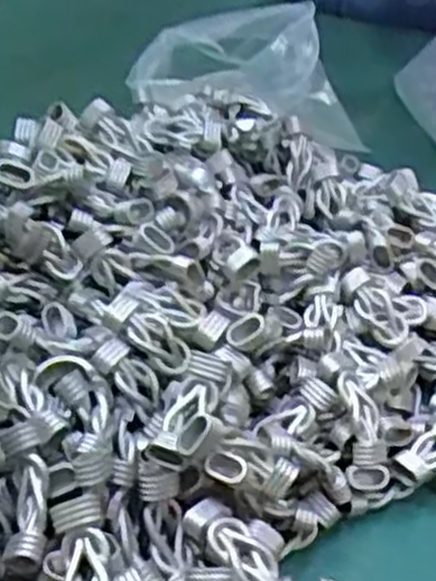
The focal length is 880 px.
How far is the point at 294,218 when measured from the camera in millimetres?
420

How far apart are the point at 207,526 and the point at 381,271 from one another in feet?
0.52

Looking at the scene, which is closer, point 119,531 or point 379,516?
point 119,531

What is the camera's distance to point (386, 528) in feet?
1.08

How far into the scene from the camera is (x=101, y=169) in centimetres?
40.3

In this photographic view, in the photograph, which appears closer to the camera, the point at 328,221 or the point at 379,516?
the point at 379,516

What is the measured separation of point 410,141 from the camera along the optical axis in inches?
23.11

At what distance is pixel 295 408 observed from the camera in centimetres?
33.4

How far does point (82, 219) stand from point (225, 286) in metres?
0.07

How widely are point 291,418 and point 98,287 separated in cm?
9.4

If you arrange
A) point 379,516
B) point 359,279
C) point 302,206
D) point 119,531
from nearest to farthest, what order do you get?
point 119,531 → point 379,516 → point 359,279 → point 302,206

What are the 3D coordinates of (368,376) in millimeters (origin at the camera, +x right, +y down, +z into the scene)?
(60, 34, 347)

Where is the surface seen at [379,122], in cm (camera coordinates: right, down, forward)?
(11.0, -11.3, 60.1)

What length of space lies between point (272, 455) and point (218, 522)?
0.108 ft

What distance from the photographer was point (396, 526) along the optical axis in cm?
33.1

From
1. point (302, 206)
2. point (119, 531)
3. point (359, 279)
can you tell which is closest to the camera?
point (119, 531)

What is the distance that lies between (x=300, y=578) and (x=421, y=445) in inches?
2.87

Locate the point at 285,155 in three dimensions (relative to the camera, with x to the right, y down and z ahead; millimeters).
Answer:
(35, -69, 455)

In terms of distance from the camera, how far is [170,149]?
0.43m

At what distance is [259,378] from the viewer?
1.095 feet

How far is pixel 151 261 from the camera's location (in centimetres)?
35.6

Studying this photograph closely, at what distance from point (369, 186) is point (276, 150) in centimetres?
5.1

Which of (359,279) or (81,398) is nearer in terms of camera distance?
(81,398)
